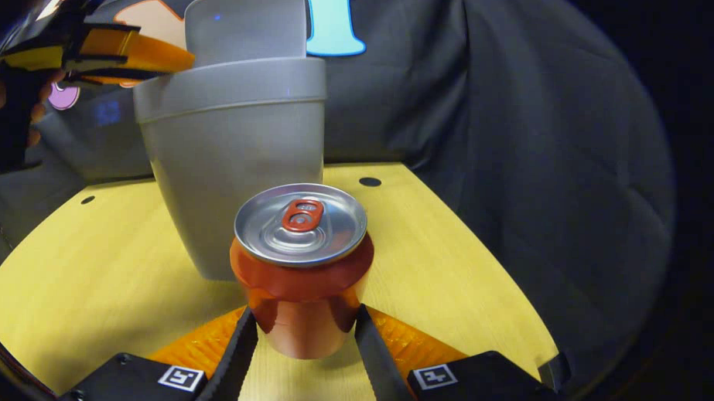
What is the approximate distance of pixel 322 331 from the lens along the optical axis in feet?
0.344

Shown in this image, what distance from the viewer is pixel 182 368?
0.176 ft

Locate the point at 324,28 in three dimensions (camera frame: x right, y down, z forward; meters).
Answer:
(-0.052, -0.512, 0.497)

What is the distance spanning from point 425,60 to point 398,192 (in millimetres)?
454

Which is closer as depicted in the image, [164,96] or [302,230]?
[302,230]

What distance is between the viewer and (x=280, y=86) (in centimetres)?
18.7

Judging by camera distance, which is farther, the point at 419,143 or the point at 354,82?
the point at 419,143

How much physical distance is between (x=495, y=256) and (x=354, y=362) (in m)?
0.780

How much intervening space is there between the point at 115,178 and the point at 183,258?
1.800 feet

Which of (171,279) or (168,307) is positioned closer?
(168,307)

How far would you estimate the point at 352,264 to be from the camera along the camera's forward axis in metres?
0.095

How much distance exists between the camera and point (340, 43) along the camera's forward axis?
1.722 ft

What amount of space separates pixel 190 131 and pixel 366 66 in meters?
0.542

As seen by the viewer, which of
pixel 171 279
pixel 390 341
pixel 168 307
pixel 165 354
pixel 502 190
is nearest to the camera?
pixel 165 354

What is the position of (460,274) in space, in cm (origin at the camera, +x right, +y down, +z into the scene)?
(16.8, 12.6, 34.9)

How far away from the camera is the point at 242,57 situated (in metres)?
0.314

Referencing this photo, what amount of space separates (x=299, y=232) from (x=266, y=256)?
17 millimetres

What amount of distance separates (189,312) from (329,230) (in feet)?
0.922

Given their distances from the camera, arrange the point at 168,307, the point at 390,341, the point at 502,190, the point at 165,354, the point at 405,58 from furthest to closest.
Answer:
the point at 502,190
the point at 405,58
the point at 168,307
the point at 390,341
the point at 165,354

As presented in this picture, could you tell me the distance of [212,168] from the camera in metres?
0.208

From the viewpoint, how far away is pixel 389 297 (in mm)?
300

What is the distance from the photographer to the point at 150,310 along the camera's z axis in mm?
209

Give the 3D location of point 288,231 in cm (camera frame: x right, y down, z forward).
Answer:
(-2.6, 1.3, 9.1)
